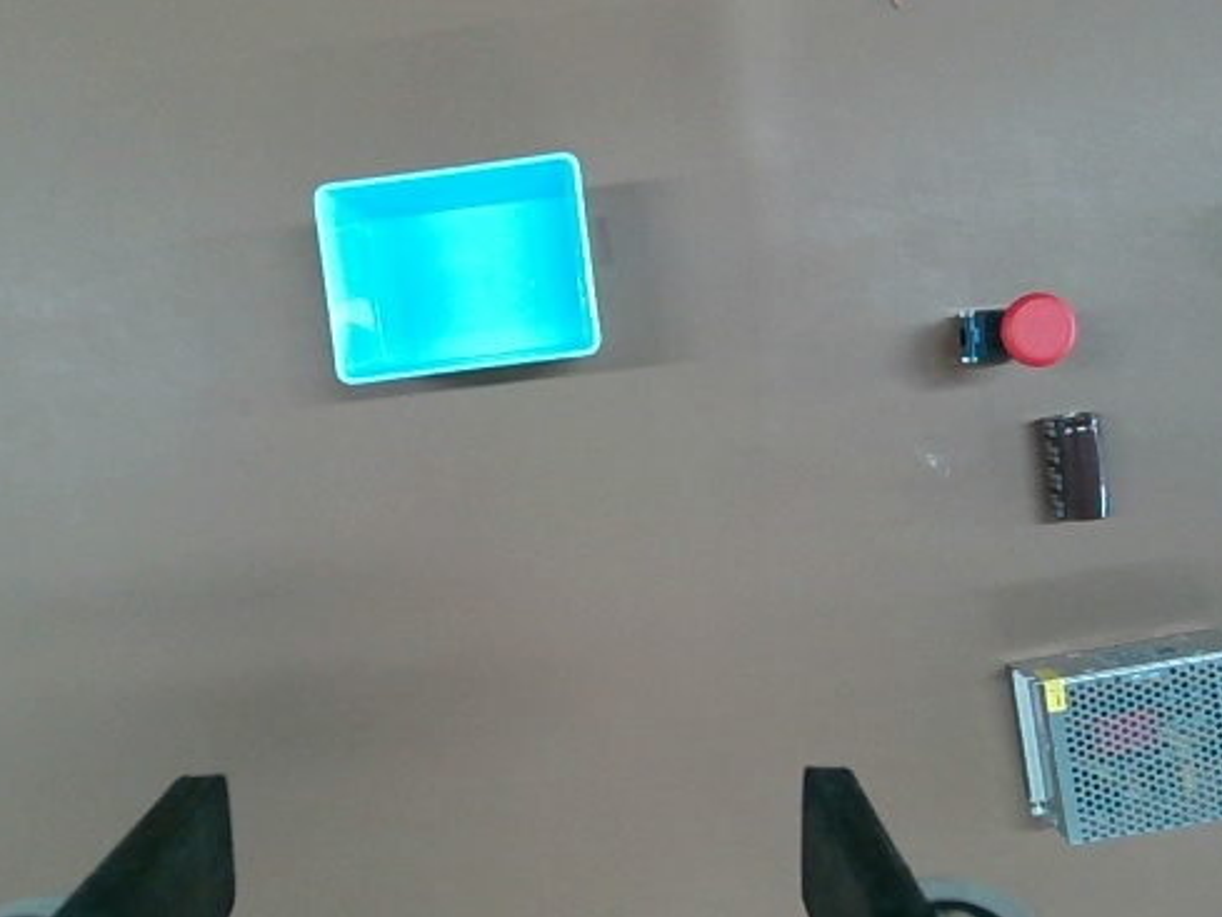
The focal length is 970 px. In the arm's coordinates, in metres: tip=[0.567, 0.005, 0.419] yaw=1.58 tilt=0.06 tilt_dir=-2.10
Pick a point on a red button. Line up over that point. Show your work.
Red button: at (1038, 323)
Spot straight below the gripper: (600, 488)
Gap right in the image ≈ 0.230 m
Gap up in the image ≈ 0.092 m
Image right, in the arm's axes = (cos(yaw), sin(yaw)) = (cos(1.58), sin(1.58)) = (-0.009, 1.000)
Image up, in the arm's axes = (-sin(yaw), cos(yaw)) = (-1.000, -0.009)
Move = gap right × image right + gap up × image up = 0.230 × (-0.009, 1.000) + 0.092 × (-1.000, -0.009) = (-0.094, 0.229) m
Goal = tip + move = (0.567, 0.005) + (-0.094, 0.229) = (0.473, 0.234) m
Distance to move = √((-0.094)² + 0.229²) = 0.248 m
Lined up already (within 0.02 m)? 0.248 ≥ 0.02, so no
